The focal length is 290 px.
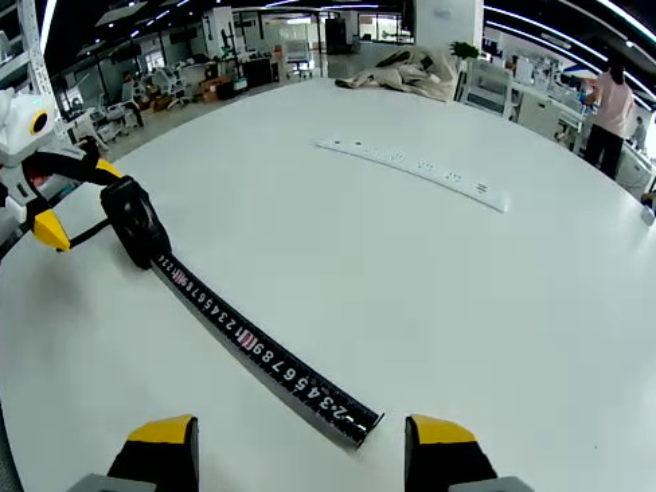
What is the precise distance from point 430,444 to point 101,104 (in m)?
6.270

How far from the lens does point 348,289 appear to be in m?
0.226

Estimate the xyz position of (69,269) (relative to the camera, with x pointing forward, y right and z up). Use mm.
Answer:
(257, -335, -16)

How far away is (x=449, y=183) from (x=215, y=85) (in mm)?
4724

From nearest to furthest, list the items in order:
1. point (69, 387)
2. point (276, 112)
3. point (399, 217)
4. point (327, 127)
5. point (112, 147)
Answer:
1. point (69, 387)
2. point (399, 217)
3. point (327, 127)
4. point (276, 112)
5. point (112, 147)

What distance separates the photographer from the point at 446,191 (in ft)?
1.105

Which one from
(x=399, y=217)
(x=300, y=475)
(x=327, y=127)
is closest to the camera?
(x=300, y=475)

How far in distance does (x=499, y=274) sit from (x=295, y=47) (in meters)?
5.840

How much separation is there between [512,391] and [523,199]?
29.1cm

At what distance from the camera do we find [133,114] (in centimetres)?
342.5

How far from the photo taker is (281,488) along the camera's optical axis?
11.7 centimetres

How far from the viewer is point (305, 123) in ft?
1.737

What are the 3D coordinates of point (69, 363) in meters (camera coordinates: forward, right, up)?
(0.164, -0.239, -0.099)

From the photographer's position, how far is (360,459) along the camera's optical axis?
13.2cm

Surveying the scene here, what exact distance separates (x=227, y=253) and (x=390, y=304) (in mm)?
156

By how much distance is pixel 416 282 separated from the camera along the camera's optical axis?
0.229m

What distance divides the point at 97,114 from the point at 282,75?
3344 mm

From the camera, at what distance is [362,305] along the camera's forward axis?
21.4 centimetres

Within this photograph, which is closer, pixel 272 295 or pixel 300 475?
pixel 300 475

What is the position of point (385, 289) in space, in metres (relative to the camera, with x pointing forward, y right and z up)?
(0.225, 0.046, -0.034)

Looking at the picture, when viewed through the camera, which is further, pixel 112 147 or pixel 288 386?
pixel 112 147

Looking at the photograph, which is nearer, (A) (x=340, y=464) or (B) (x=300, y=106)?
(A) (x=340, y=464)

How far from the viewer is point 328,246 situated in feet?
0.860
